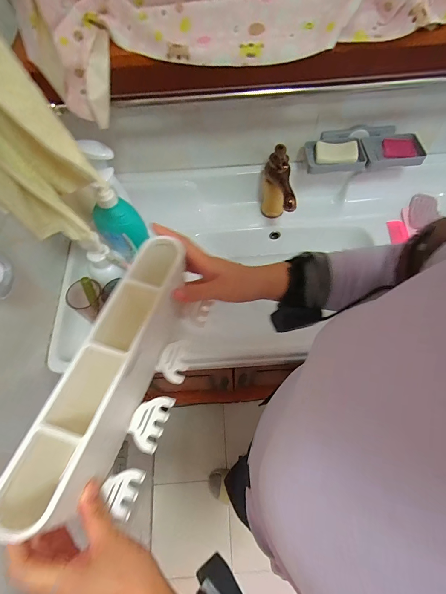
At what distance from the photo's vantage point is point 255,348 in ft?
2.007

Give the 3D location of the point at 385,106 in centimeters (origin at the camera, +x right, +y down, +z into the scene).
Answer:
(34.7, -40.5, 64.3)

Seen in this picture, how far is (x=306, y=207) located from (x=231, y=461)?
3.475ft

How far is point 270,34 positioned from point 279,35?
1.6cm

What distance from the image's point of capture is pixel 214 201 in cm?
82.2

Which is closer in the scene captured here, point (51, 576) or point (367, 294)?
point (51, 576)

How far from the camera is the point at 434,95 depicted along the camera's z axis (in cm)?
62.3

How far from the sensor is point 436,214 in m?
0.755

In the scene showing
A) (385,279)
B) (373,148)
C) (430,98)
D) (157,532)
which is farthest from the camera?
(157,532)

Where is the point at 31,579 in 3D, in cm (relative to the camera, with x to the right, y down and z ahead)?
(-15.0, 22.3, 23.7)

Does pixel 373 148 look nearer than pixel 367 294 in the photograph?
No

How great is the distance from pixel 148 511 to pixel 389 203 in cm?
140.7

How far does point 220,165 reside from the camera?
0.781m

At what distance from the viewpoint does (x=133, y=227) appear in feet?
2.001

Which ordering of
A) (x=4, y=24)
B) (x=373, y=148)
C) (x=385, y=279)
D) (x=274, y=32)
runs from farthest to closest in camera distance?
(x=373, y=148)
(x=4, y=24)
(x=274, y=32)
(x=385, y=279)

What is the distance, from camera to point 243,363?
0.622m

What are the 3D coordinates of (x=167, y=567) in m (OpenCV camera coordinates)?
(-0.206, 1.021, 1.113)

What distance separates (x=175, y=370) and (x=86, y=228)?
25.5 centimetres

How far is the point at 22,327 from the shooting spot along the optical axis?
0.585 metres

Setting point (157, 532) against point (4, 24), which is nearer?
point (4, 24)

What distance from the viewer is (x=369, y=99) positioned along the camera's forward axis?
0.627 meters

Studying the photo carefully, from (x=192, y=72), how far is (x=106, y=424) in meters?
0.531

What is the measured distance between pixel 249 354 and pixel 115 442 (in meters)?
0.319
